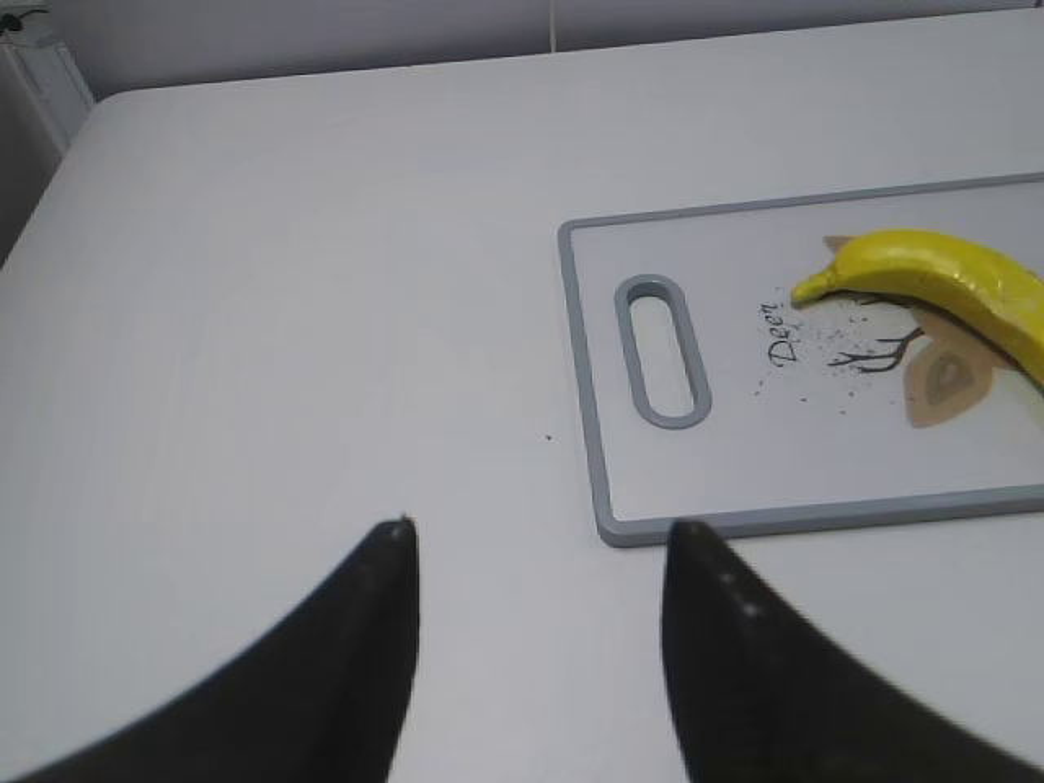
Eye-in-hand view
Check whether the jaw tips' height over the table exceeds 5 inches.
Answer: Yes
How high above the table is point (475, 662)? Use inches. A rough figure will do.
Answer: 0
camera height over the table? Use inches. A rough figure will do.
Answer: 13
